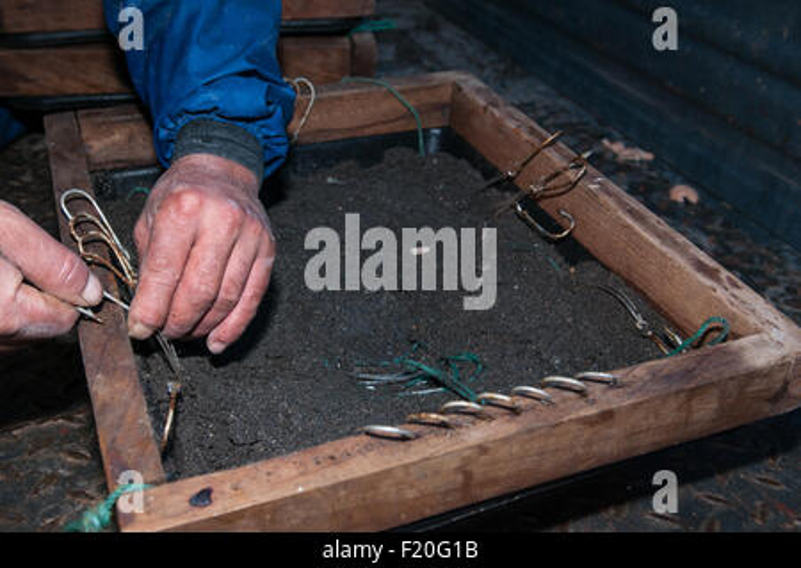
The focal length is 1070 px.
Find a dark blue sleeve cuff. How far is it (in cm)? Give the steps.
Pixel: (221, 143)
Endpoints: (178, 132), (262, 155)
Apparent size = √((262 − 178)² + (155 − 132)²) = 87 px
True size ≈ 8.1 cm
Depth = focal length × true size / apparent size = 1070 × 8.1 / 87 = 99.6 cm
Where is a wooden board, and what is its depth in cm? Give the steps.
Pixel: (105, 340)
Endpoints: (56, 116), (123, 522)
Apparent size = √((123 − 56)² + (522 − 116)²) = 411 px
True size ≈ 31.7 cm
Depth = focal length × true size / apparent size = 1070 × 31.7 / 411 = 82.5 cm
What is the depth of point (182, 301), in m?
0.860
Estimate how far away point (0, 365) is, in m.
1.117
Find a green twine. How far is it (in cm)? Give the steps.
Pixel: (102, 511)
Endpoints: (66, 531), (148, 485)
Apparent size = √((148 − 66)² + (531 − 485)²) = 94 px
True size ≈ 6.5 cm
Depth = focal length × true size / apparent size = 1070 × 6.5 / 94 = 74.0 cm
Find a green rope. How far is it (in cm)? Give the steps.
Pixel: (403, 102)
Endpoints: (346, 77), (424, 139)
Apparent size = √((424 − 346)² + (139 − 77)²) = 100 px
True size ≈ 12.1 cm
Depth = focal length × true size / apparent size = 1070 × 12.1 / 100 = 129.5 cm
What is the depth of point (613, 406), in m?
0.817
